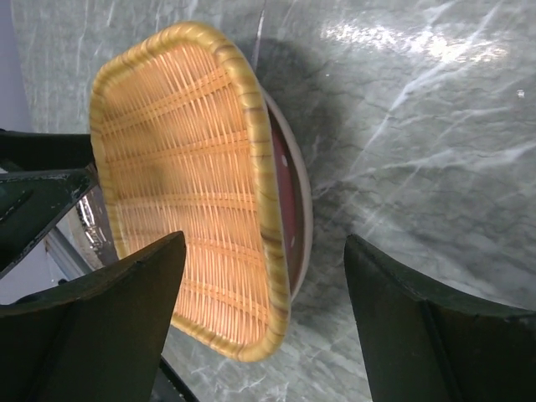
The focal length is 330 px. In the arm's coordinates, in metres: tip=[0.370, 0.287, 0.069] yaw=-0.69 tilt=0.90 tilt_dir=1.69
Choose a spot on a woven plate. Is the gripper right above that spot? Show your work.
Woven plate: pixel (181, 136)
Going straight down, the gripper lands at: (273, 235)
Error right in the image ≈ -0.093 m
Error up in the image ≈ 0.039 m
Image right, in the arm's axes = (cos(yaw), sin(yaw)) = (cos(-0.69), sin(-0.69)) = (0.771, -0.637)
Image up, in the arm's axes = (-sin(yaw), cos(yaw)) = (0.637, 0.771)
Move = error right × image right + error up × image up = -0.093 × (0.771, -0.637) + 0.039 × (0.637, 0.771) = (-0.047, 0.089) m
New position = tip + move = (0.370, 0.287) + (-0.047, 0.089) = (0.323, 0.376) m
Distance to move = √((-0.047)² + 0.089²) = 0.101 m
Lined up (within 0.02 m)? 0.101 ≥ 0.02, so no
